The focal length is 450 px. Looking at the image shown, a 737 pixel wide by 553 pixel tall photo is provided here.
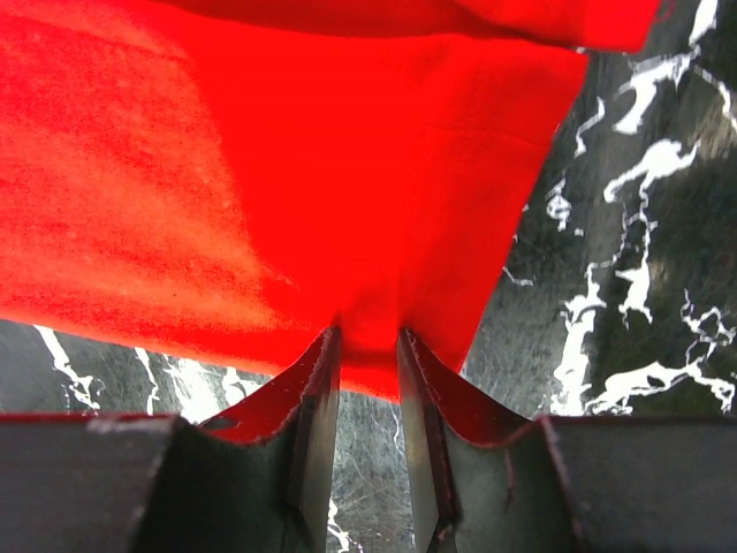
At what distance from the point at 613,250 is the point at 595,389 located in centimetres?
5.6

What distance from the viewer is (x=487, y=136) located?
0.375 feet

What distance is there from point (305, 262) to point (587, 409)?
0.376ft

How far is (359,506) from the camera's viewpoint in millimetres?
209

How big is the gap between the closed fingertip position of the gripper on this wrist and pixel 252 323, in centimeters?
3.9

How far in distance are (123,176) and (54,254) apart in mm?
41

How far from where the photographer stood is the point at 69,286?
151 millimetres

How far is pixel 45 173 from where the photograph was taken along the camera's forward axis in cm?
13.1

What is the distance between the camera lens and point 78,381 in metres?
0.181

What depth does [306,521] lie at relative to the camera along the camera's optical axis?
7.8 cm

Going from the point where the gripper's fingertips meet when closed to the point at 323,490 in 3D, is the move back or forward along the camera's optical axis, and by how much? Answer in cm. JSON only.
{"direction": "back", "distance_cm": 4.6}

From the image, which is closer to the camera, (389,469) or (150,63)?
(150,63)

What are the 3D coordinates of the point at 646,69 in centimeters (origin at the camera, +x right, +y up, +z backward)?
(6.4, 5.0, -10.4)

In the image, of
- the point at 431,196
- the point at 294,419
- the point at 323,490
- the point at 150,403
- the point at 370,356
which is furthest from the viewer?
the point at 150,403

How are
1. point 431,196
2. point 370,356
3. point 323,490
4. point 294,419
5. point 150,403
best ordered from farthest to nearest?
point 150,403
point 370,356
point 431,196
point 323,490
point 294,419

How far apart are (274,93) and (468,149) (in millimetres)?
52

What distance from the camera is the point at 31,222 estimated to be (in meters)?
0.140

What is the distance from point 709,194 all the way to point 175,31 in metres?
0.143

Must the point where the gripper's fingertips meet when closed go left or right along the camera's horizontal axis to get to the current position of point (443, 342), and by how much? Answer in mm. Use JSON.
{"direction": "right", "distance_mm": 25}

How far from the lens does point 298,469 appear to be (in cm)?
7.1

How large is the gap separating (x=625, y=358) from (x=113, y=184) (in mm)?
171

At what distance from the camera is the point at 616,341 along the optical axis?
5.75 inches

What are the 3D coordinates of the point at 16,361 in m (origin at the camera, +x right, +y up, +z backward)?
(-0.142, -0.032, -0.178)

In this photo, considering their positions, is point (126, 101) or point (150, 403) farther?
point (150, 403)

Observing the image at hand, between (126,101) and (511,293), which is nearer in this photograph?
(126,101)

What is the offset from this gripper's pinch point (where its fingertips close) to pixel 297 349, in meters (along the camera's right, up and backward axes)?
(-0.024, -0.004, -0.007)

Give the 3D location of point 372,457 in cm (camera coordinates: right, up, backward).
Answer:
(0.0, -7.4, -19.0)
